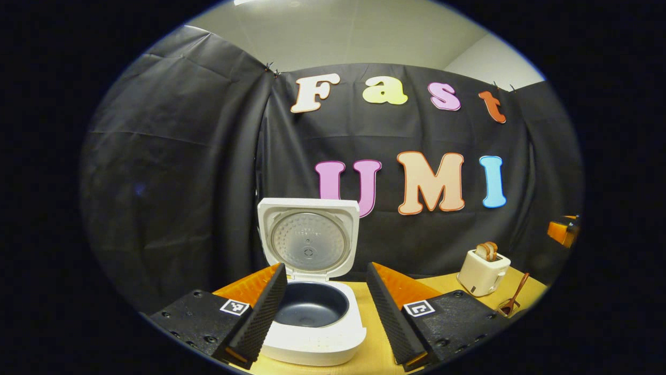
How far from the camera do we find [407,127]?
0.711 m

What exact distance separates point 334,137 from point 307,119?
0.697ft

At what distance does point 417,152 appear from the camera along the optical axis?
0.683 m

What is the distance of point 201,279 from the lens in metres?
0.447

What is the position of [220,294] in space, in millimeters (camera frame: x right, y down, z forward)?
(-72, 78, 71)

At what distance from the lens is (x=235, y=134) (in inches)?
27.92

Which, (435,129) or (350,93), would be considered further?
(350,93)

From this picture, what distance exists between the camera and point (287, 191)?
847 millimetres

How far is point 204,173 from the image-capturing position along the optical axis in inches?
21.07

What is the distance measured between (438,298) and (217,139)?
2.706 feet

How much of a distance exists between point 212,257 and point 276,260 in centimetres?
38.5

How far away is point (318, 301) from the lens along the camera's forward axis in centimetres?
36.5

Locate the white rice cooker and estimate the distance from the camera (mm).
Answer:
[314, 315], 323 mm

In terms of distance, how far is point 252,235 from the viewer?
0.806 m

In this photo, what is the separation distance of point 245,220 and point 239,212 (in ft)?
0.195

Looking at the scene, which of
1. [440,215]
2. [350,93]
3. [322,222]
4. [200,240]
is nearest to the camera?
[322,222]

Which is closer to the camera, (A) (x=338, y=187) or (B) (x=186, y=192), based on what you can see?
(B) (x=186, y=192)

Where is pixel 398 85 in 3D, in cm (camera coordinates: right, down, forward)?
(37.3, -64.8, 74.7)
